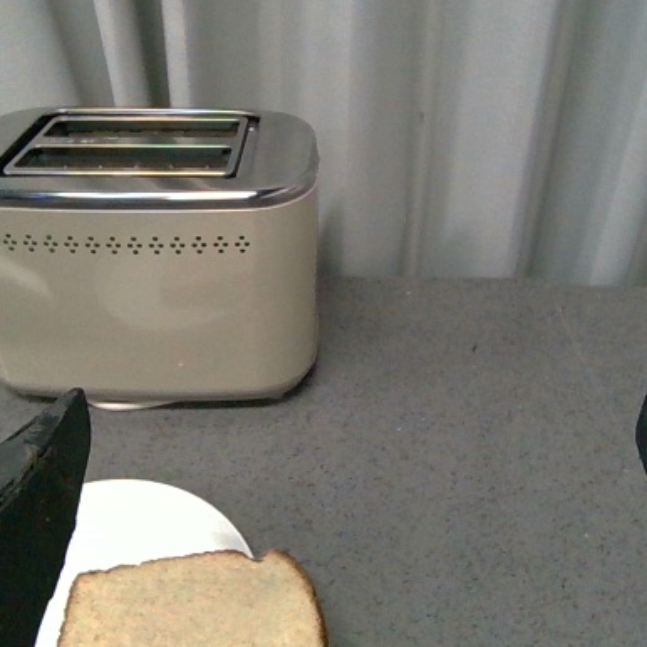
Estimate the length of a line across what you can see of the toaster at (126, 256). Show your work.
Physical size ≈ 22.2 cm
Endpoints: (126, 109), (126, 404)
Size in pixels = 404 − 109 = 295 px
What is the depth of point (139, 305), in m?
0.437
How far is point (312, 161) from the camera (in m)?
0.441
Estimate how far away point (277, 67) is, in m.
0.616
